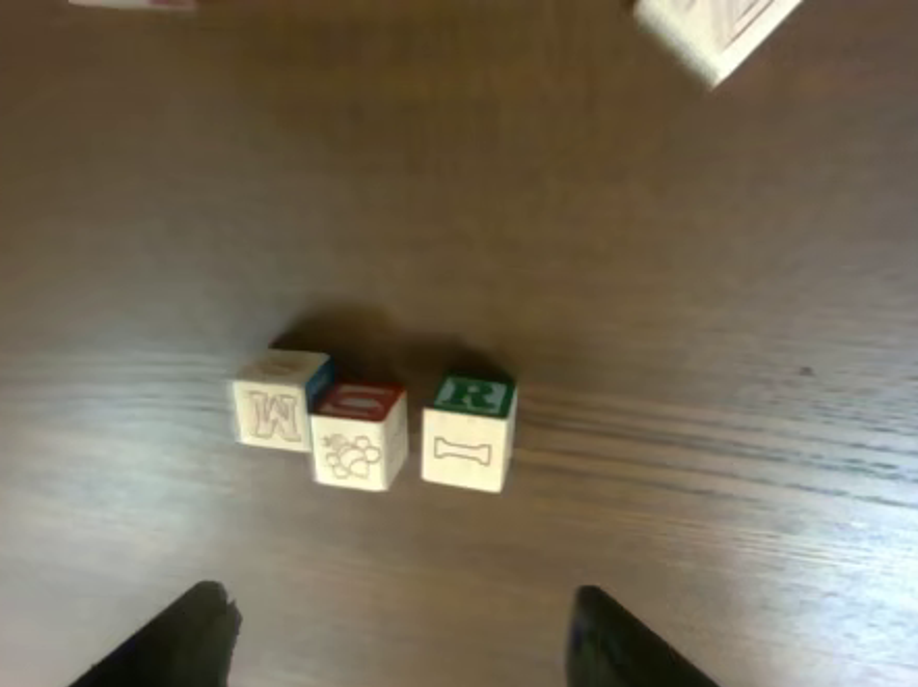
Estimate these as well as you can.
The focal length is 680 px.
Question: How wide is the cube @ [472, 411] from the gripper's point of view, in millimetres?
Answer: 30 millimetres

